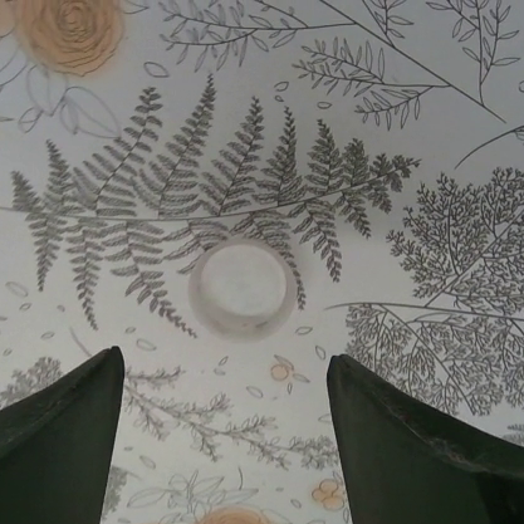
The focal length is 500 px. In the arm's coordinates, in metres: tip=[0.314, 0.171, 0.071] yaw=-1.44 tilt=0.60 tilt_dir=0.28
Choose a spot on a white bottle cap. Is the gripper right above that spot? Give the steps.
White bottle cap: at (241, 288)
Going straight down, the gripper lands at: (241, 307)
Gap right in the image ≈ 0.000 m
Gap up in the image ≈ 0.008 m
Image right, in the arm's axes = (cos(yaw), sin(yaw)) = (cos(-1.44), sin(-1.44)) = (0.130, -0.991)
Image up, in the arm's axes = (-sin(yaw), cos(yaw)) = (0.991, 0.130)
Move = gap right × image right + gap up × image up = 0.000 × (0.130, -0.991) + 0.008 × (0.991, 0.130) = (0.008, 0.001) m
Target = tip + move = (0.314, 0.171) + (0.008, 0.001) = (0.322, 0.172) m
Distance to move = √(0.008² + 0.001²) = 0.008 m
Lined up (within 0.02 m)? 0.008 < 0.02, so yes
